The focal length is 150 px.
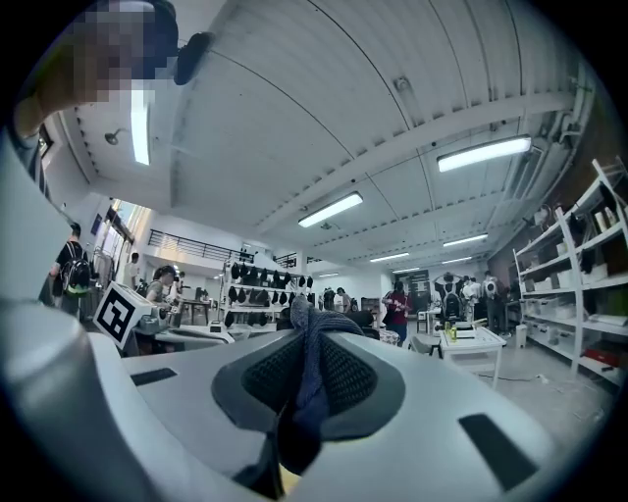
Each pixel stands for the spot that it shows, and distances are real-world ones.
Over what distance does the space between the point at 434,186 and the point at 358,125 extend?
5.565 ft

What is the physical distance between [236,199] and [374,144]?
2.394 m

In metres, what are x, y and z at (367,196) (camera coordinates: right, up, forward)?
(0.930, 1.015, 2.391)

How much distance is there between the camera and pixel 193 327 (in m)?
1.611

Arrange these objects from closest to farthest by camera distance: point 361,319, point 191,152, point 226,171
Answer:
point 361,319, point 191,152, point 226,171

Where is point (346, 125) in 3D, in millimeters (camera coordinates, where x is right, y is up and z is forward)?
(350, 1366, 1260)

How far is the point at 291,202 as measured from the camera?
2518 mm

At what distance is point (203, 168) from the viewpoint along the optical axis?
169.8cm

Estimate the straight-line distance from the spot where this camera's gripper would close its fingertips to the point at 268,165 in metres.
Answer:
2.204

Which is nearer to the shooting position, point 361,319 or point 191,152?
point 361,319

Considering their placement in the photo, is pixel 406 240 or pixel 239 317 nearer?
pixel 239 317

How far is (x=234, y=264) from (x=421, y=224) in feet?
13.363

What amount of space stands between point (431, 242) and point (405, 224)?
79.85 inches

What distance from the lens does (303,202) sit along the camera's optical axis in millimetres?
2331

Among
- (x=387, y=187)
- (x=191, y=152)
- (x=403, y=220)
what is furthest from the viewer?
(x=403, y=220)

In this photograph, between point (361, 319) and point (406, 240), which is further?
point (406, 240)

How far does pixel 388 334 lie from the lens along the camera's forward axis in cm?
214.1

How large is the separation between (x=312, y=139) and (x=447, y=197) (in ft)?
8.579

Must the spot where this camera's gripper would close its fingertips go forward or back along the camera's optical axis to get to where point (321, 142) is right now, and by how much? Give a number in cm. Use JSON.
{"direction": "forward", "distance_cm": 137.7}

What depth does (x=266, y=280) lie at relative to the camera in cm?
308.3

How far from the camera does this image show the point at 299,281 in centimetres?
361.6

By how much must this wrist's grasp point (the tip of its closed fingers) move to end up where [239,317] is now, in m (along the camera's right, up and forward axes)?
(-1.370, -1.106, 2.401)

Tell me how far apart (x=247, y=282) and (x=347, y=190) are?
96.59 inches

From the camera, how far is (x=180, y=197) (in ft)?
7.256

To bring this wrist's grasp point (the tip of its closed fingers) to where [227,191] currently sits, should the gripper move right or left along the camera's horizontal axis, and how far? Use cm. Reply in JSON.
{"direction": "left", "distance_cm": 149.5}

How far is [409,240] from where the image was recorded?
13.584 feet

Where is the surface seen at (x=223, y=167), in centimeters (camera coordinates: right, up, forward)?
(-128.6, 125.7, 175.0)
